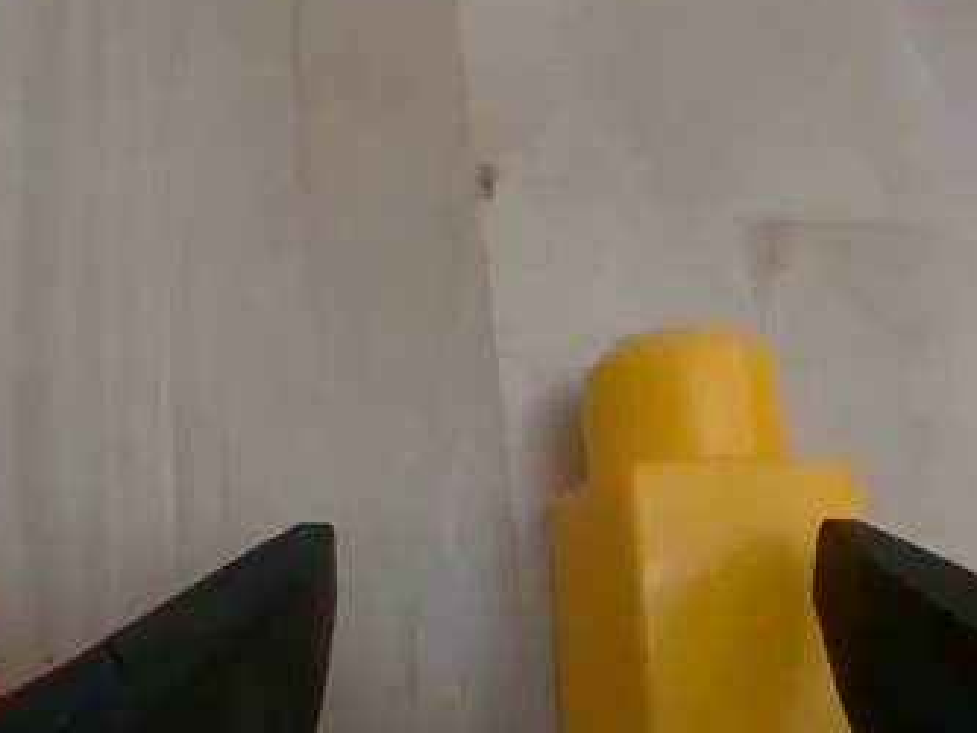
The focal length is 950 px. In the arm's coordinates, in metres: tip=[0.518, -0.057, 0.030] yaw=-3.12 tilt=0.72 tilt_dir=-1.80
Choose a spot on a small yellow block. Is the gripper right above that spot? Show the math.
Small yellow block: pixel (693, 570)
Spot straight below the gripper: (512, 591)
Offset right in the picture: about 0.015 m
Offset up in the picture: about -0.001 m
Picture right, in the arm's axes = (cos(yaw), sin(yaw)) = (cos(-3.12), sin(-3.12)) = (-1.000, -0.022)
Picture up, in the arm's axes = (-sin(yaw), cos(yaw)) = (0.022, -1.000)
Move = offset right * picture right + offset up * picture up = 0.015 * (-1.000, -0.022) + (-0.001) * (0.022, -1.000) = (-0.015, 0.001) m
Goal = tip + move = (0.518, -0.057) + (-0.015, 0.001) = (0.503, -0.056) m
Distance to move = sqrt((-0.015)^2 + 0.001^2) = 0.015 m
Lined up (within 0.02 m)? 0.015 < 0.02, so yes
